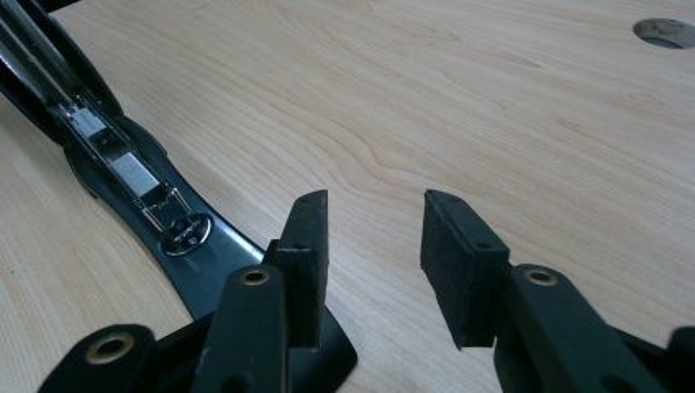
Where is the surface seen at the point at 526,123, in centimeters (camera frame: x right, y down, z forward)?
(12.3, -5.0, 24.3)

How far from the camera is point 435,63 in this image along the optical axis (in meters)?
0.294

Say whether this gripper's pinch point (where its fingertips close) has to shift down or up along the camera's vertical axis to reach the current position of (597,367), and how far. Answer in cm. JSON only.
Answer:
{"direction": "down", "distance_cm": 1.7}

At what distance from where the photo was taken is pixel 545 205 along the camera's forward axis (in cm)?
20.2

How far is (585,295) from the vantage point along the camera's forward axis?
0.169 meters

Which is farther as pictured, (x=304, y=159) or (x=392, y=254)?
(x=304, y=159)

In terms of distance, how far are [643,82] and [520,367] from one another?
0.292m

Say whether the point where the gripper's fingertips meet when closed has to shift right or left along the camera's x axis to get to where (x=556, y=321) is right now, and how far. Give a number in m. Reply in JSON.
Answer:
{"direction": "right", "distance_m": 0.025}

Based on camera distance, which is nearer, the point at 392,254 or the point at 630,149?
the point at 392,254

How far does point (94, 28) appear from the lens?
1.250 ft

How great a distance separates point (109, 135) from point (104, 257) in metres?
0.071

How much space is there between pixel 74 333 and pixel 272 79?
0.218 metres

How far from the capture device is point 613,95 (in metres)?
0.253

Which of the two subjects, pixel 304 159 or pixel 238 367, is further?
pixel 304 159

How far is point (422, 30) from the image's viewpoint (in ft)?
1.068

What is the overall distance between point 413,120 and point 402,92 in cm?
3.3

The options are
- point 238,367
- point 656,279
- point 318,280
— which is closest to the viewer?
point 238,367

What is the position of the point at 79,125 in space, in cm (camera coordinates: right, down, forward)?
(-16.1, -4.3, 21.3)

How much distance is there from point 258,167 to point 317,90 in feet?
0.285

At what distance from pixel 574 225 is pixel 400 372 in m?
0.123

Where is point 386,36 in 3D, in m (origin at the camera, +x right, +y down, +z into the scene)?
(0.036, -0.145, 0.324)

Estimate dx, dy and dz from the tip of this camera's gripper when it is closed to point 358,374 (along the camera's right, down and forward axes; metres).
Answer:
(-0.004, 0.072, 0.044)

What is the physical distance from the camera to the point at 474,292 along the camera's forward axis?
0.239 ft

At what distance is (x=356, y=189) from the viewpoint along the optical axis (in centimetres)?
22.0

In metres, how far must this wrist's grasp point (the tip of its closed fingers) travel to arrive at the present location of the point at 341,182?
0.113

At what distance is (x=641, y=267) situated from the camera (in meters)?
0.175

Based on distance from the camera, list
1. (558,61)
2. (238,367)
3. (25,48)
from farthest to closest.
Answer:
(558,61) > (25,48) > (238,367)
